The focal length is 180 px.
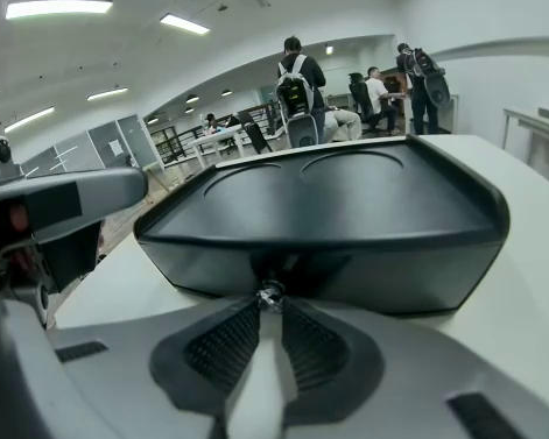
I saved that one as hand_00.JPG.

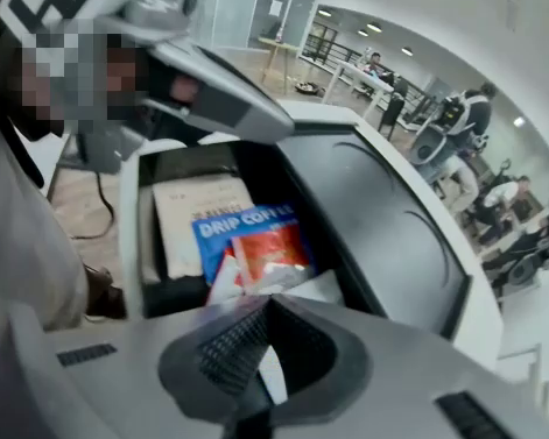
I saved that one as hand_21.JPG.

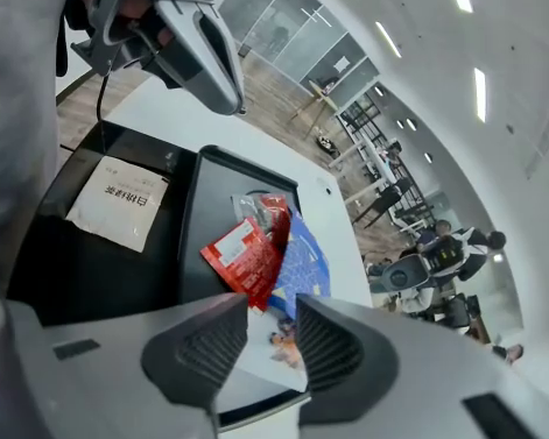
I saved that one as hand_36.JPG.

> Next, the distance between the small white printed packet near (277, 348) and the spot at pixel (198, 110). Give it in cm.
39.8 cm.
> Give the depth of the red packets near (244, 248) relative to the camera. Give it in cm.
14.7 cm.
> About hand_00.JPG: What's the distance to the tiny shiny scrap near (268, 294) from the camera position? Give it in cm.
10.6 cm.
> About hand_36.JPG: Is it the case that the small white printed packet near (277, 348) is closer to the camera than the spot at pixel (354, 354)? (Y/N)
N.
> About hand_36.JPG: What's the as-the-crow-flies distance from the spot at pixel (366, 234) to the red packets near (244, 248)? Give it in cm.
278.7 cm.
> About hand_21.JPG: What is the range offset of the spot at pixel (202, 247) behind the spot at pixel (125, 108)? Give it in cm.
5.2 cm.
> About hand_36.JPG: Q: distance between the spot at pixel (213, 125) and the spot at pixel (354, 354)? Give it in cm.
38.1 cm.
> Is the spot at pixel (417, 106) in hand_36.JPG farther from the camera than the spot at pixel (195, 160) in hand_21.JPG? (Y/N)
Y.
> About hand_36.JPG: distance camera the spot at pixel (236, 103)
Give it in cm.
12.5 cm.
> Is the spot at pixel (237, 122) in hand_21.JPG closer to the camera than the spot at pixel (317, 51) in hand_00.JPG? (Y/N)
Y.
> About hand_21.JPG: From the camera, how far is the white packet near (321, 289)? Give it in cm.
12.3 cm.
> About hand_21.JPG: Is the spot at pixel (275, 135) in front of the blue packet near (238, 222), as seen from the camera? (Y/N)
Y.
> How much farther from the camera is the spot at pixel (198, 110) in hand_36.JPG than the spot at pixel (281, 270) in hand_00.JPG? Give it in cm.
19.8 cm.
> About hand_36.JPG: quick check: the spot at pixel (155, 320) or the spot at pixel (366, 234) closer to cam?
The spot at pixel (155, 320).
